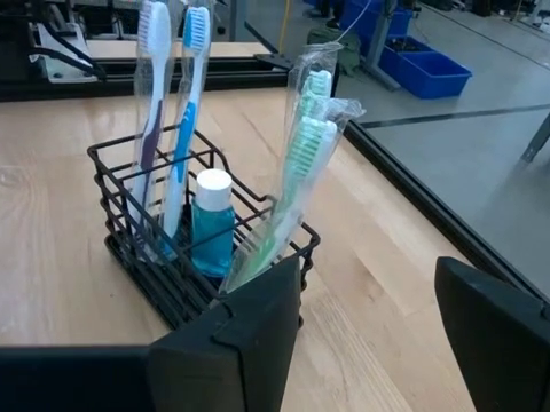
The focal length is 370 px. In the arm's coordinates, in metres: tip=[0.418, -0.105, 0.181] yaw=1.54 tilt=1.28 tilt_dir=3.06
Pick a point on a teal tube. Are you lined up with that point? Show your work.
Teal tube: pixel (209, 223)
Where the gripper would land if lowered straight down: below the image
Error right in the image: about -0.079 m
Error up in the image: about 0.117 m
Image right, in the arm's axes = (cos(yaw), sin(yaw)) = (cos(1.54), sin(1.54)) = (0.031, 1.000)
Image up, in the arm's axes = (-sin(yaw), cos(yaw)) = (-1.000, 0.031)
Move = error right * image right + error up * image up = -0.079 * (0.031, 1.000) + 0.117 * (-1.000, 0.031) = (-0.119, -0.075) m
Target = tip + move = (0.418, -0.105) + (-0.119, -0.075) = (0.299, -0.180) m
Distance to move = sqrt((-0.119)^2 + (-0.075)^2) = 0.141 m
Lined up (within 0.02 m)? 0.141 >= 0.02, so no
